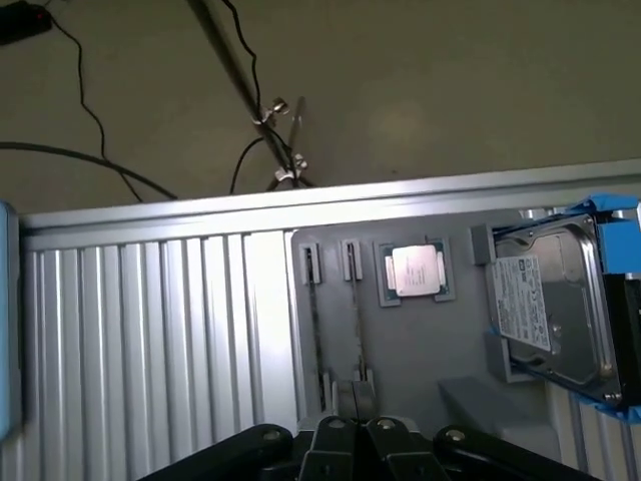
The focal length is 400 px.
What is the distance between the camera and the hard drive at <551, 312>? [centimeters] Number only.
24.0
distance camera the ram at <358, 321>
[centimeters] Number only.
34.5
What is the distance between the ram at <358, 321> and the grey parts tray at <451, 351>, measured point to point? [centimeters] Number only.
8.5
Depth to the processor chip at <413, 272>, please. [centimeters] Number only.
33.6
What is the distance between the camera and the grey parts tray at <451, 351>? [centimeters] Number only.
34.1
At what distance from the camera does the ribbed metal table at <151, 351> appear? [centimeters] Number only.
35.7
Nearer to camera: point <108, 351>, or point <354, 161>?
point <108, 351>
